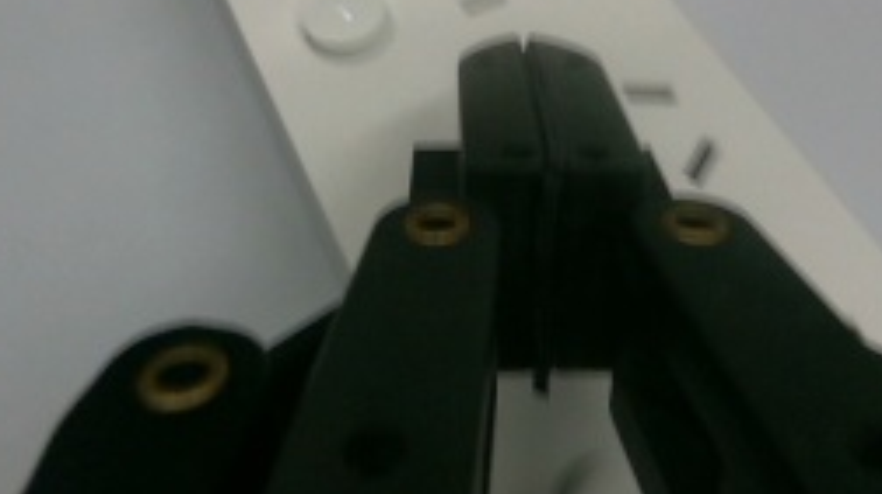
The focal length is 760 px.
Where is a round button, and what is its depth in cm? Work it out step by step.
Pixel: (341, 15)
Endpoints: (302, 19), (390, 19)
Span in the image = 390 - 302 = 88 px
Physical span ≈ 1.5 cm
Depth = focal length × physical span / span in the image = 760 × 1.5 / 88 = 13.0 cm
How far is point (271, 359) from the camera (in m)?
0.066
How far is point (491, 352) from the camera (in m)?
0.063
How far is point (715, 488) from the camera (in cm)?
6.1
